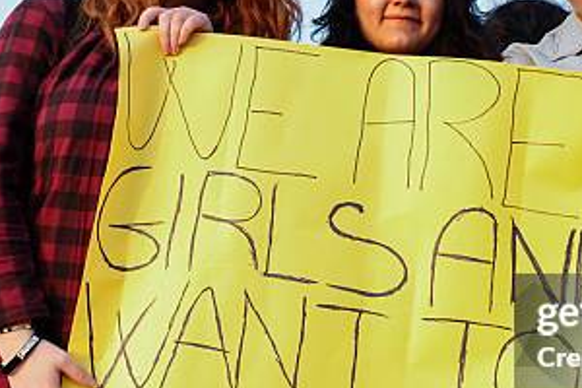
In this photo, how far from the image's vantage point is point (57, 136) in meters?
2.89

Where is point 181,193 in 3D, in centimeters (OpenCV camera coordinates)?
(-21, 0, 288)

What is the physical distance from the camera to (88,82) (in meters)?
2.91

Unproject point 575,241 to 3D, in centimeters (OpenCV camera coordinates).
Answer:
(56, 9, 282)

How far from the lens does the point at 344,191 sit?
9.49 ft

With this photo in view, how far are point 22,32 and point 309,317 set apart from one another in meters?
0.82

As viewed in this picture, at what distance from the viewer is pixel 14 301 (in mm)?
2792

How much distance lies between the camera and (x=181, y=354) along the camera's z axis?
9.27 feet

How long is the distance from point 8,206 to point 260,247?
489 mm

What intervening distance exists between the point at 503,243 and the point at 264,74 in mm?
587

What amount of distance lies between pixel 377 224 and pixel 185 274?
0.39 m

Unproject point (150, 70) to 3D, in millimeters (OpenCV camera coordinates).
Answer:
(-275, -242, 2897)

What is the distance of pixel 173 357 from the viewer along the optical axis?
2.82m

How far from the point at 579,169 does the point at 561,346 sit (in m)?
0.35

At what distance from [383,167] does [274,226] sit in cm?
25

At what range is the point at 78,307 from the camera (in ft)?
9.21

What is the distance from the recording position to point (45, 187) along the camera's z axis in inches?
115

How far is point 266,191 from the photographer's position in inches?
114
